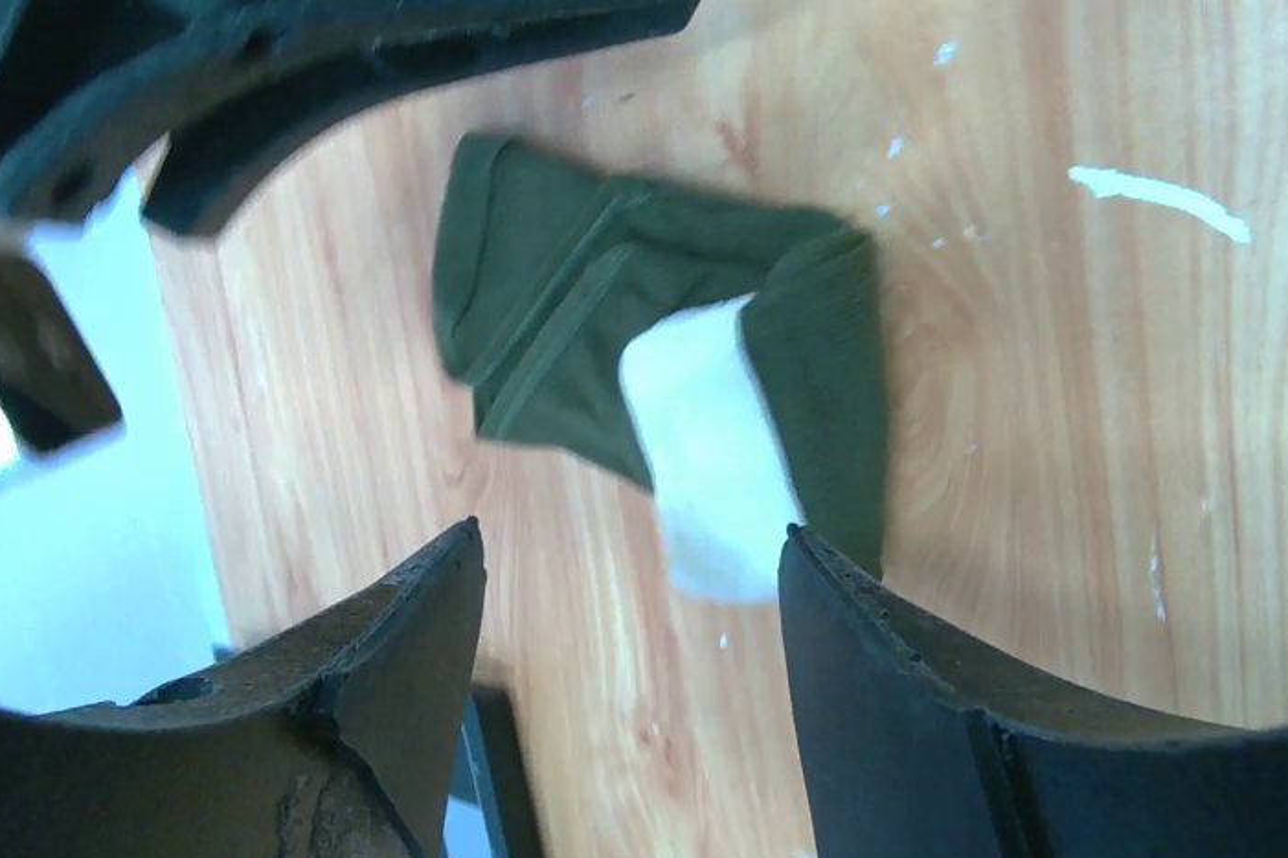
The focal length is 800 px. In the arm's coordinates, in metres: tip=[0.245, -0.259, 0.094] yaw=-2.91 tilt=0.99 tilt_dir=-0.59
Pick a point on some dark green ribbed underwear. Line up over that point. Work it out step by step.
Dark green ribbed underwear: pixel (577, 252)
Where the gripper would land: (772, 497)
Offset right in the image: about -0.087 m
Offset up in the image: about 0.053 m
Image right, in the arm's axes = (cos(yaw), sin(yaw)) = (cos(-2.91), sin(-2.91)) = (-0.973, -0.230)
Image up, in the arm's axes = (-sin(yaw), cos(yaw)) = (0.230, -0.973)
Move = offset right * image right + offset up * image up = -0.087 * (-0.973, -0.230) + 0.053 * (0.230, -0.973) = (0.097, -0.032) m
Target = tip + move = (0.245, -0.259) + (0.097, -0.032) = (0.342, -0.291) m
Distance to move = sqrt(0.097^2 + (-0.032)^2) = 0.102 m
Already lined up (within 0.02 m)? 0.102 >= 0.02, so no
